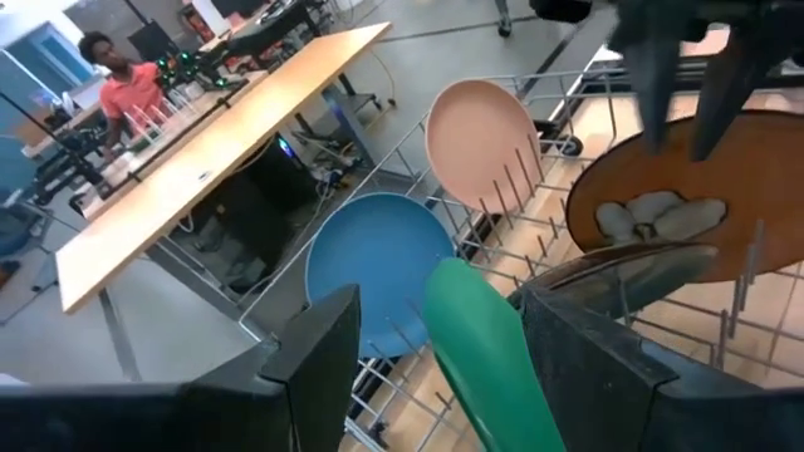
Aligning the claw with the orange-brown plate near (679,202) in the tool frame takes 21.9cm to the right and 3.9cm down.
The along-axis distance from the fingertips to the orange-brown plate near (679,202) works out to 23.2cm.
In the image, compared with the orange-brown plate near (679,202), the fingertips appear lower.
